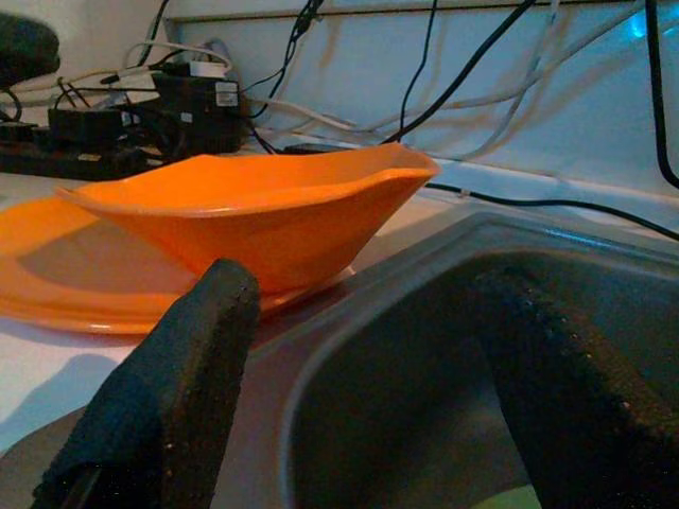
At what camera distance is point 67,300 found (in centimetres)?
22.1

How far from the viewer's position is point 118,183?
0.247 m

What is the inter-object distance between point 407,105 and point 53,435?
0.489 metres

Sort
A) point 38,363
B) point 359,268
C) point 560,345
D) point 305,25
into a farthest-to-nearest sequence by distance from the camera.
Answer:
point 305,25 → point 359,268 → point 38,363 → point 560,345

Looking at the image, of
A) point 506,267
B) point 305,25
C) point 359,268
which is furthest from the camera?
point 305,25

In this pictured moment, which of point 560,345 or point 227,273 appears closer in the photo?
point 560,345

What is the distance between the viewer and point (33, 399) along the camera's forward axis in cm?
16.4

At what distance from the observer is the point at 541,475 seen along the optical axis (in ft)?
0.245

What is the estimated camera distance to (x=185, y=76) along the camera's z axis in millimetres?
645

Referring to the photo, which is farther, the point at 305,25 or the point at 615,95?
the point at 305,25

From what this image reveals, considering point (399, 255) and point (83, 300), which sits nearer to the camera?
point (83, 300)

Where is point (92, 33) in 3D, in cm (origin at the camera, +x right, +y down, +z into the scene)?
(-40.6, -36.0, 71.2)

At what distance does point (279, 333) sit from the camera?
0.698 feet

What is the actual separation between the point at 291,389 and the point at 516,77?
412 mm

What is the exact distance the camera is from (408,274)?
30.1 centimetres

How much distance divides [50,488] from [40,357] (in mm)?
165

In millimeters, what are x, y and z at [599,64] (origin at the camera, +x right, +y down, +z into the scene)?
(249, -173, 397)

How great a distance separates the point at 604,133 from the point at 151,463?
0.482 metres

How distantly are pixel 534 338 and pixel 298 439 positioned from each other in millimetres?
117

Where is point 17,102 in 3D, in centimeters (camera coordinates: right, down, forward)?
(-48.6, -22.4, 65.2)

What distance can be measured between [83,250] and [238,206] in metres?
0.179

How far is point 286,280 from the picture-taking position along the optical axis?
0.223 metres

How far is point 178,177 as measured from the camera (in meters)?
0.295
